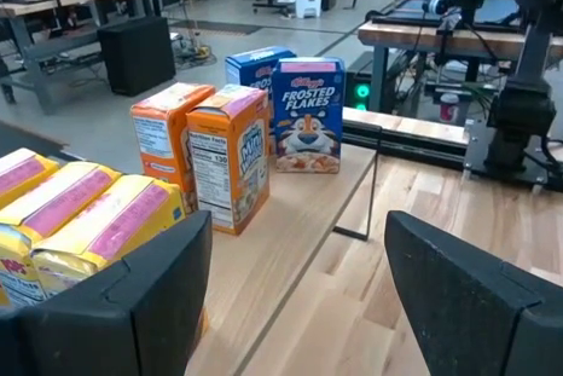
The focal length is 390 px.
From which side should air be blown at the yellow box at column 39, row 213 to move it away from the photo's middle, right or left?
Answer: Right
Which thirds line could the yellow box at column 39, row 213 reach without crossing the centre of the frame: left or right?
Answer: Left
